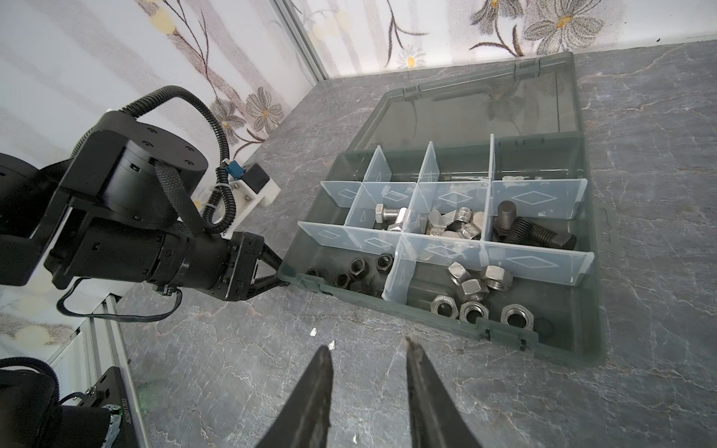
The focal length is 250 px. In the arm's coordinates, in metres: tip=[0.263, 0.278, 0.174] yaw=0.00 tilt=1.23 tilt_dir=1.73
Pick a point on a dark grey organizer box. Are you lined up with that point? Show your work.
Dark grey organizer box: at (496, 122)
Where the gripper would land if it went straight down: (450, 410)
Error right in the picture ≈ 0.135 m
Error up in the picture ≈ 0.305 m
Picture right, in the arm's axes = (cos(yaw), sin(yaw)) = (cos(0.00), sin(0.00)) = (1.000, 0.000)
Picture up, in the arm's axes = (-sin(yaw), cos(yaw)) = (0.000, 1.000)
Move = error right * picture right + error up * picture up = 0.135 * (1.000, 0.000) + 0.305 * (0.000, 1.000) = (0.135, 0.305) m
Goal = tip + move = (0.263, 0.278) + (0.135, 0.305) = (0.398, 0.583) m
Distance to move = sqrt(0.135^2 + 0.305^2) = 0.334 m
Lined up (within 0.02 m)? 0.334 >= 0.02, so no
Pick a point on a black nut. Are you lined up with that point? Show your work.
Black nut: at (384, 262)
Where the gripper would land if it went straight down: (450, 410)
Error right in the picture ≈ -0.044 m
Error up in the picture ≈ 0.136 m
Picture right, in the arm's axes = (cos(yaw), sin(yaw)) = (cos(0.00), sin(0.00)) = (1.000, 0.000)
Picture up, in the arm's axes = (-sin(yaw), cos(yaw)) = (0.000, 1.000)
Move = error right * picture right + error up * picture up = -0.044 * (1.000, 0.000) + 0.136 * (0.000, 1.000) = (-0.044, 0.136) m
Goal = tip + move = (0.263, 0.278) + (-0.044, 0.136) = (0.219, 0.414) m
Distance to move = sqrt((-0.044)^2 + 0.136^2) = 0.143 m
Lined up (within 0.02 m)? 0.143 >= 0.02, so no
